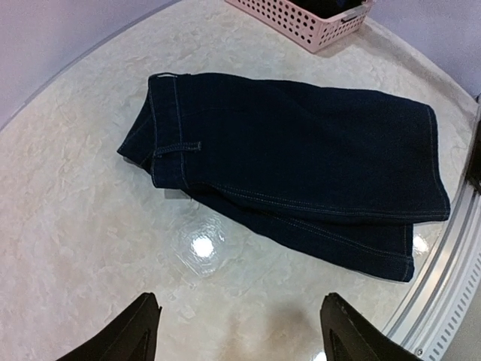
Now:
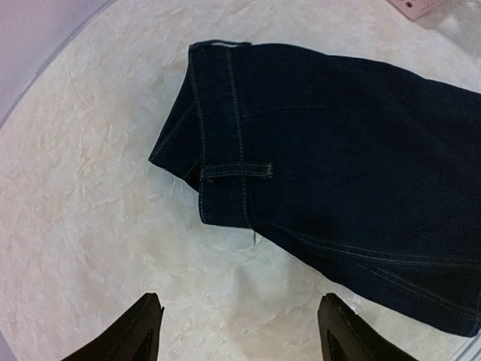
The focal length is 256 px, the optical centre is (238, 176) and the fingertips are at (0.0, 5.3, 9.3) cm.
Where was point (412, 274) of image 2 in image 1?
[327, 222]
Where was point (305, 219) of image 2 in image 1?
[225, 175]
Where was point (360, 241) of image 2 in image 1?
[270, 191]
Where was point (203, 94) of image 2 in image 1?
[157, 104]
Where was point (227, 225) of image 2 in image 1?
[171, 187]
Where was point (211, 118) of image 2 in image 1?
[161, 119]
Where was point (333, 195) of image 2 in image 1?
[245, 159]
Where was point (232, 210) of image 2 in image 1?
[174, 171]
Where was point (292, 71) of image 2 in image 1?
[216, 87]
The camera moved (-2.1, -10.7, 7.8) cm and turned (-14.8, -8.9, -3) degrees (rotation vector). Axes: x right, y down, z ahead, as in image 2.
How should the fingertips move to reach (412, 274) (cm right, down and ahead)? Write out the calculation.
Match in image 1: (327, 222)
Lens distortion: too large to triangulate
Depth ≈ 19.6 cm
Right of the camera ≈ 16.9 cm
Down from the camera ≈ 9.5 cm
From the fingertips = (right, down, depth) − fingertips = (16.9, 9.5, 19.6) − (0.0, 5.3, 9.3) = (16.9, 4.2, 10.3) cm
Between the fingers? no
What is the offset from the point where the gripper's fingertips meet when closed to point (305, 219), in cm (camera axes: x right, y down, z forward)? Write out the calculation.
Match in image 1: (225, 175)
Lens distortion: small
Corrected for the turn = (225, 175) rotated by (14.8, 8.9, 3) degrees = (267, 107)
Parallax in y = 107 − 219 = -112 px
Pixels from centre = 107 − 176 = -69 px
Depth = (focal length × move down − pixels from centre × move ahead) / parallax = (256 × (-10.7) − (-69) × 7.8) / (-112) = (-2739.2 − (-538.2)) / (-112) = -2201 / (-112) = 19.7 cm
Right of the camera ≈ 5.3 cm
Down from the camera ≈ 3.5 cm
From the fingertips = (right, down, depth) − fingertips = (5.3, 3.5, 19.7) − (0.0, 5.3, 9.3) = (5.3, -1.8, 10.4) cm
Between the fingers? no
